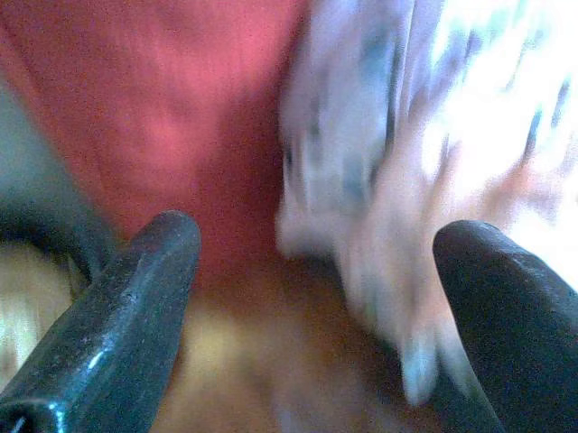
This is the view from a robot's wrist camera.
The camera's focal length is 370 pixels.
farther of the surface at (291, 216) and the surface at (169, 20):
The surface at (291, 216)
the surface at (310, 84) camera distance:
40.5 centimetres
nearest pick (the surface at (342, 52), the surface at (172, 278)):
The surface at (172, 278)
depth at the surface at (487, 235):
8.7 centimetres
the surface at (162, 309) camera range:
7.4 centimetres
spatial distance the surface at (487, 235) to the surface at (162, 309):
7.5 centimetres
